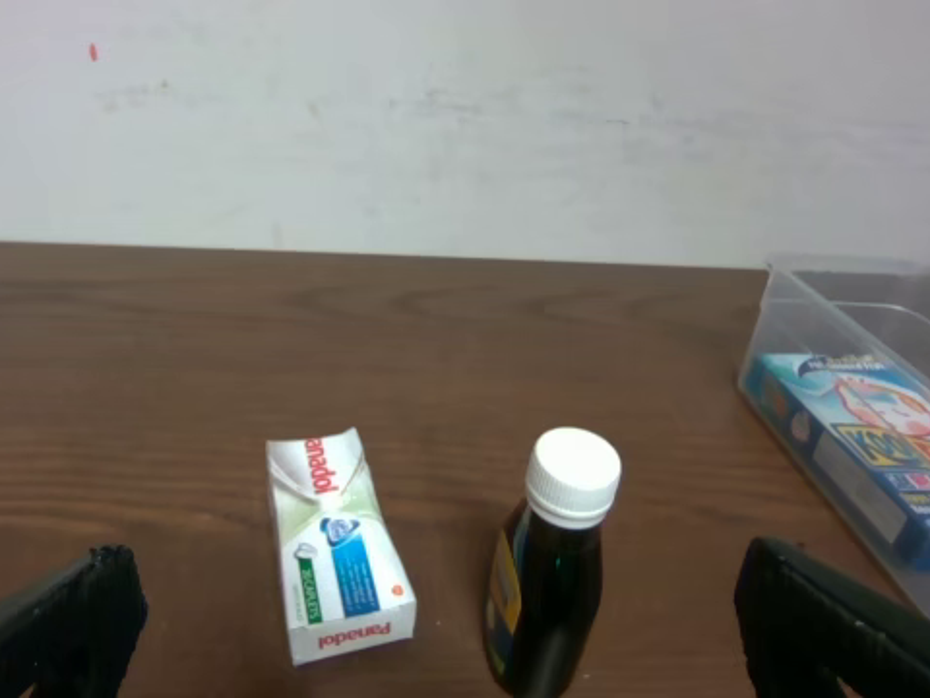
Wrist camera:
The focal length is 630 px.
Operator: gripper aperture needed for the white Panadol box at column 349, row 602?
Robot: 4.7 cm.
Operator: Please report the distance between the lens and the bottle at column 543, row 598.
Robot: 22.1 cm.
